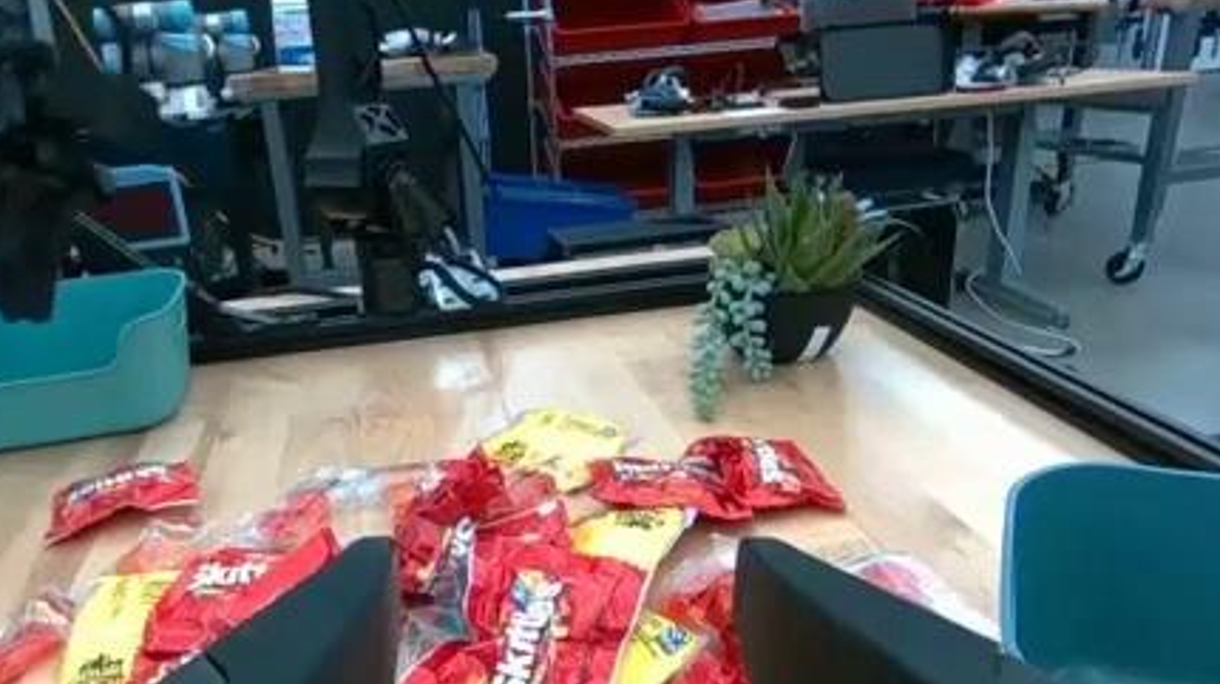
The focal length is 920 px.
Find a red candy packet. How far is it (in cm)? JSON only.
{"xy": [148, 486], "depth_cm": 51.0}
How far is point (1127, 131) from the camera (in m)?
3.421
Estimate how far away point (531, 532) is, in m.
0.400
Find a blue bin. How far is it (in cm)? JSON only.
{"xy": [1195, 583], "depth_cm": 29.4}
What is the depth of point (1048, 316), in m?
2.501
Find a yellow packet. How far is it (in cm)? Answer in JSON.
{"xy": [117, 611], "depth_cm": 38.8}
